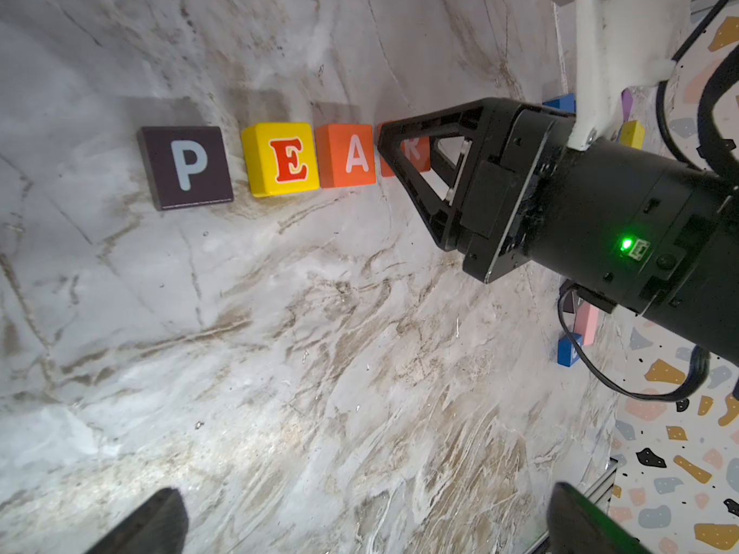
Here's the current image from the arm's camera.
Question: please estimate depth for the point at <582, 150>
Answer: The point at <582, 150> sits about 150 mm away.

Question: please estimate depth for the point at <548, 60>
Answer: The point at <548, 60> sits about 329 mm away.

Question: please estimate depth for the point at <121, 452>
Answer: The point at <121, 452> sits about 159 mm away.

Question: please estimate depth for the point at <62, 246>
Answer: The point at <62, 246> sits about 139 mm away.

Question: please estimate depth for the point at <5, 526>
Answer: The point at <5, 526> sits about 137 mm away.

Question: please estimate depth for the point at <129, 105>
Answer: The point at <129, 105> sits about 147 mm away.

